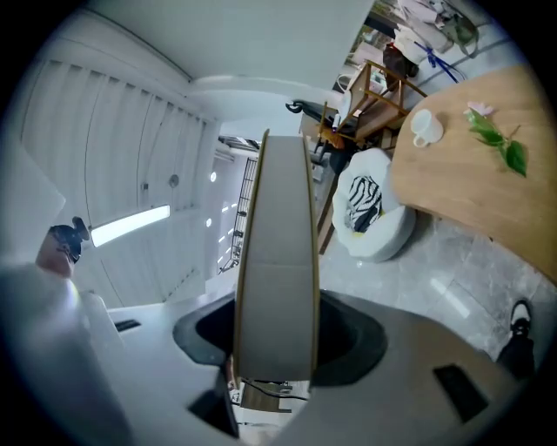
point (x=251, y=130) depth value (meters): 2.554
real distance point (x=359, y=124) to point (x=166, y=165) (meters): 2.679
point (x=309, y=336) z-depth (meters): 0.070
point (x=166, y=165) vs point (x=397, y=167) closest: point (x=397, y=167)
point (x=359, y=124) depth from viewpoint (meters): 0.935
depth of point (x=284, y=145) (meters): 0.118
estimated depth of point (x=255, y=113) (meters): 1.714
